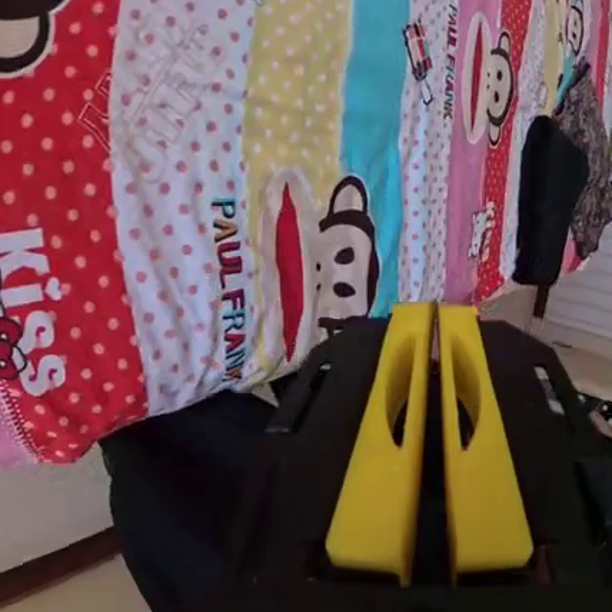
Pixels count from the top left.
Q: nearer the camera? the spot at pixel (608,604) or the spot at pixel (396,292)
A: the spot at pixel (608,604)
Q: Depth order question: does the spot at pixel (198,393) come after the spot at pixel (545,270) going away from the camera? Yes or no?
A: no
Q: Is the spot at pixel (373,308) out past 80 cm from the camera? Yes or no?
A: no
